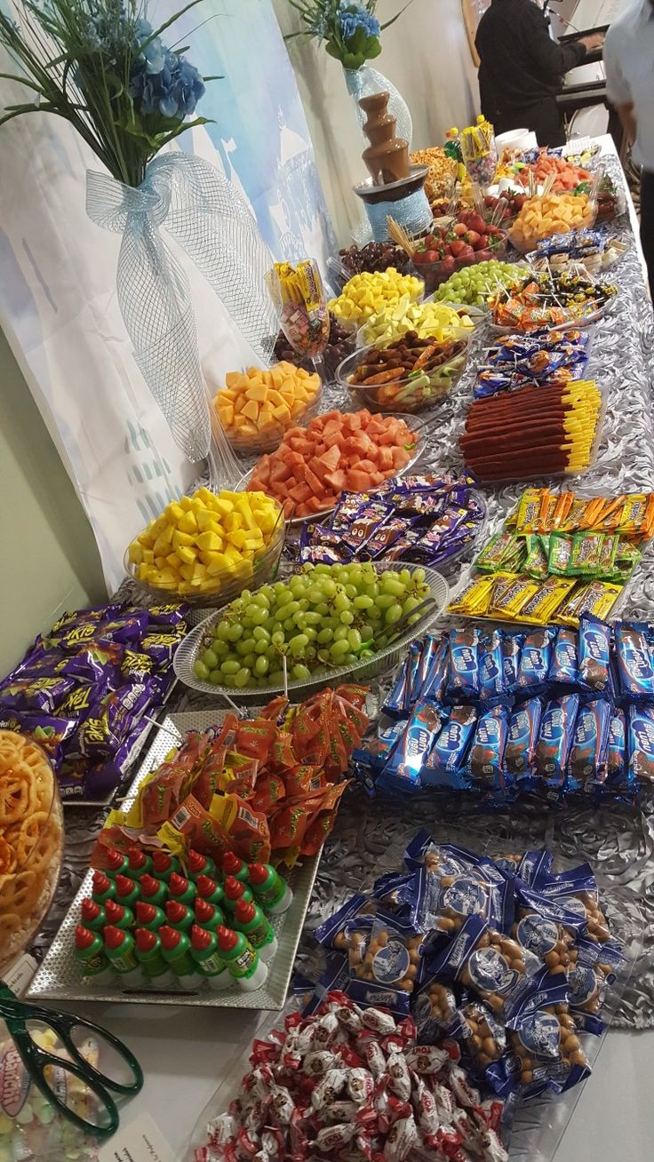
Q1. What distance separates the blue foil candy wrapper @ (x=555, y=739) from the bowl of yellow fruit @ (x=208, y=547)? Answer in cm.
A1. 71

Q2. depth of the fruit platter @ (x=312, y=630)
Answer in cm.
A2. 156

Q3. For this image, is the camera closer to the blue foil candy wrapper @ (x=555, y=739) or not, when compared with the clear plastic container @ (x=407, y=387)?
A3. Yes.

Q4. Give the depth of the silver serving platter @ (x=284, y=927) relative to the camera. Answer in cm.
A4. 124

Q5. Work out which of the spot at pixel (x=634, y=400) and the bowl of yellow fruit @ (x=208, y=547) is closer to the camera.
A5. bowl of yellow fruit @ (x=208, y=547)

